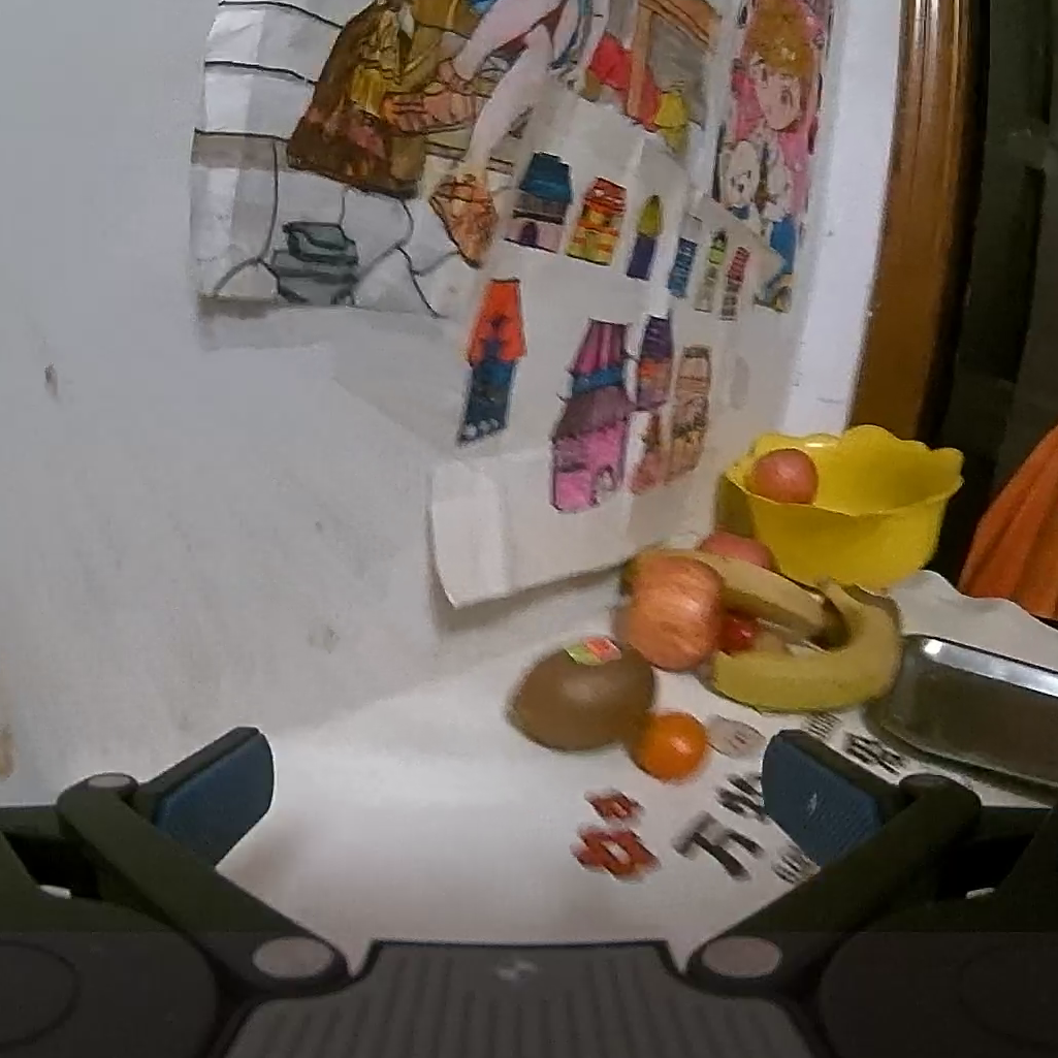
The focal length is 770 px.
- Quick one: depth of the yellow bowl (m)?
- 0.564 m.
- For a 0.092 m opening, is the brown kiwi narrow enough? (yes/no)
- Yes.
- the small orange vs the large red-streaked apple, which is further away
- The large red-streaked apple.
- Okay, the white bench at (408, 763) versus the steel tray: which one's closer to the camera?
- The white bench.
